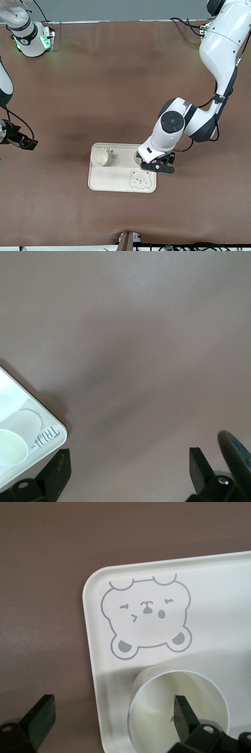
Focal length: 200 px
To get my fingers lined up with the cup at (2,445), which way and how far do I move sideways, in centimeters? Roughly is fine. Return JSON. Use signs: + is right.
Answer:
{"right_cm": -24}
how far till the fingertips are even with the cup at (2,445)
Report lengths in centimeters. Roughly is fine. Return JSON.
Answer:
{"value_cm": 19}
